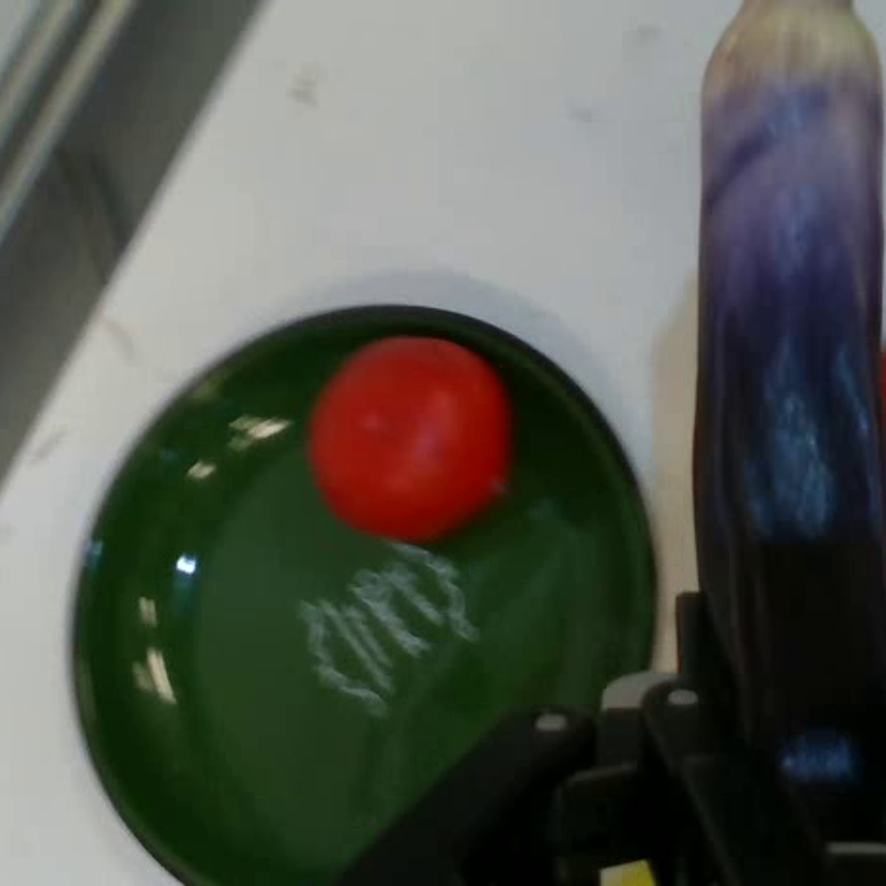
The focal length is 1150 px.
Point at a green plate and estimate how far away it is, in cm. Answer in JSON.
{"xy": [192, 728], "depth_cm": 44.3}
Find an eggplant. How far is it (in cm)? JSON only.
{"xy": [793, 383], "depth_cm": 15.3}
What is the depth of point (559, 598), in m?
0.421
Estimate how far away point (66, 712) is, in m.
0.464
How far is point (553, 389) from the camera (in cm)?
40.9
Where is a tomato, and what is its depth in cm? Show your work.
Position in the image: (410, 437)
Edges: (411, 337), (411, 540)
Apparent size = 540 - 337 = 203 px
True size ≈ 7.2 cm
Distance from the camera = focal length · true size / apparent size = 1150 · 7.2 / 203 = 40.8 cm
